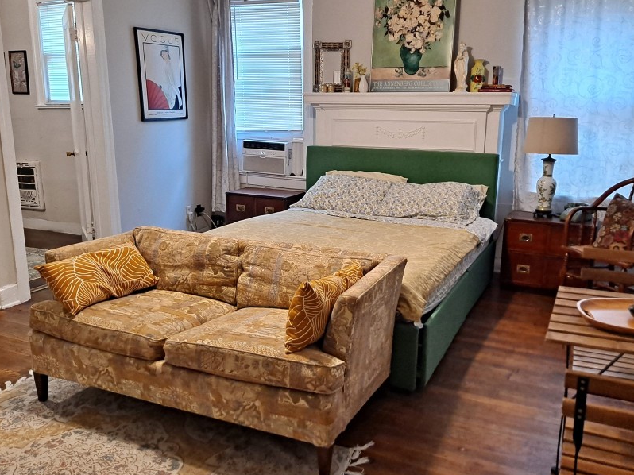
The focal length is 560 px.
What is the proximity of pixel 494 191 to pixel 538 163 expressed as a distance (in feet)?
1.43

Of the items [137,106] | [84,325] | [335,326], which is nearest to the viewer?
[335,326]

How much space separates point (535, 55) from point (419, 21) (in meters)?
0.97

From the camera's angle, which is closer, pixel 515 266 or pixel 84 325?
pixel 84 325

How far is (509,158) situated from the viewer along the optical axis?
177 inches

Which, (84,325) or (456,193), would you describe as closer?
(84,325)

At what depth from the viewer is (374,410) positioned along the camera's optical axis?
2.61m

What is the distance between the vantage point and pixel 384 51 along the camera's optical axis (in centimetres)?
470

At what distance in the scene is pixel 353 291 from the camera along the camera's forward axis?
2084 millimetres

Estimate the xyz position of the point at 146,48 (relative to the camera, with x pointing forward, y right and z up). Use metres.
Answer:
(4.86, -1.46, 1.63)

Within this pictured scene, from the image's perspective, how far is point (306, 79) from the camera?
17.0 ft

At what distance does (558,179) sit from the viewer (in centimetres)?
425

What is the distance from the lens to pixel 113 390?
250 cm

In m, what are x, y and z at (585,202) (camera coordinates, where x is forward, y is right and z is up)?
(4.19, 2.04, 0.27)

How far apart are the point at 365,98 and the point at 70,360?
3169 millimetres

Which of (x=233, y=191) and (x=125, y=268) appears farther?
(x=233, y=191)

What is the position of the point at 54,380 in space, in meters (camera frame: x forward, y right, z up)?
(2.94, -1.34, -0.73)

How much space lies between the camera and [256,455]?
2283 mm

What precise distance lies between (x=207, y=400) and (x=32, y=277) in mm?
2949

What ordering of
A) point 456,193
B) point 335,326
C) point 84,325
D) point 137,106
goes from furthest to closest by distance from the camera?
point 137,106 > point 456,193 > point 84,325 > point 335,326

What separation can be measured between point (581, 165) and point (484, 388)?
219 centimetres

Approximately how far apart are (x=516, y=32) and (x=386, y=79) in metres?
1.08

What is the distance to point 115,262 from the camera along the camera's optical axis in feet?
9.23
